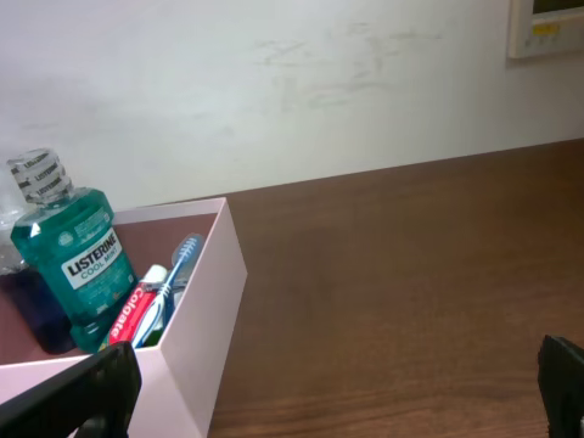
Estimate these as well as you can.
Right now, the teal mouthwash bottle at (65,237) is 28.7 centimeters from the gripper tips.
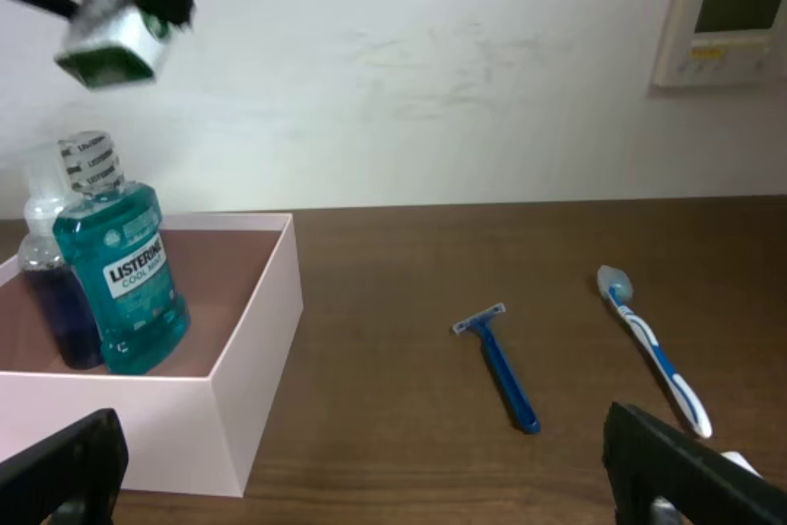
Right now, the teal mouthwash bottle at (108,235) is 26.4 centimeters from the gripper tips.
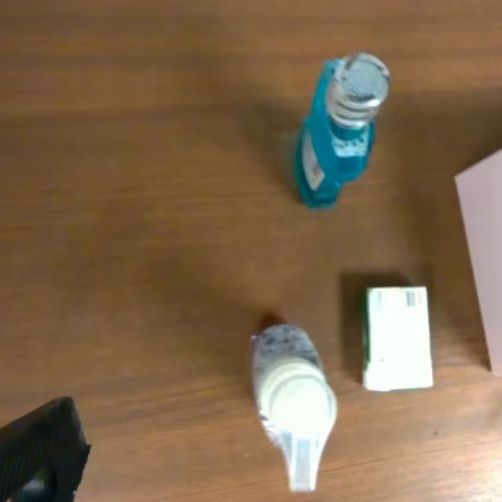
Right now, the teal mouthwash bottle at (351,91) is 20.1 centimeters from the gripper tips.
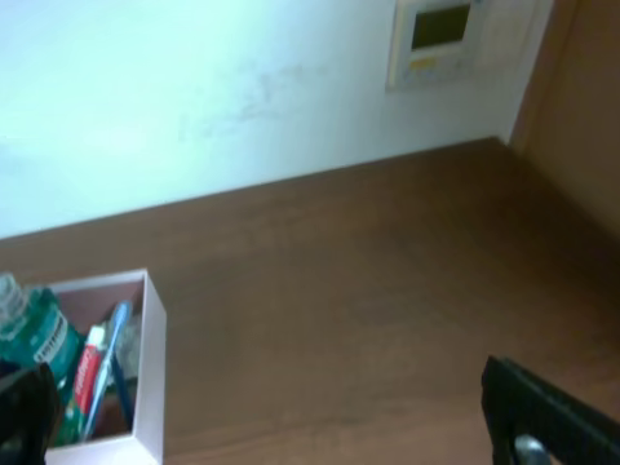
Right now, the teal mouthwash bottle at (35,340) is 39.5 centimeters from the gripper tips.
